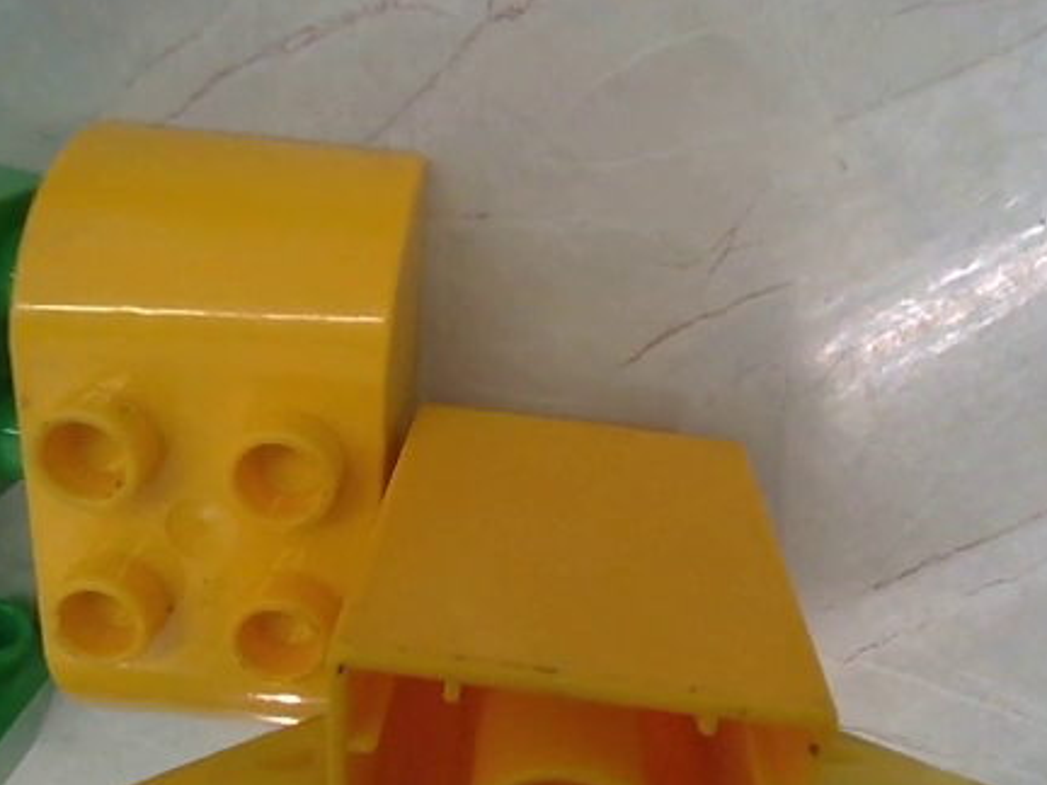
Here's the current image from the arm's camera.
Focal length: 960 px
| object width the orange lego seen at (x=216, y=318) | 1.2 in |
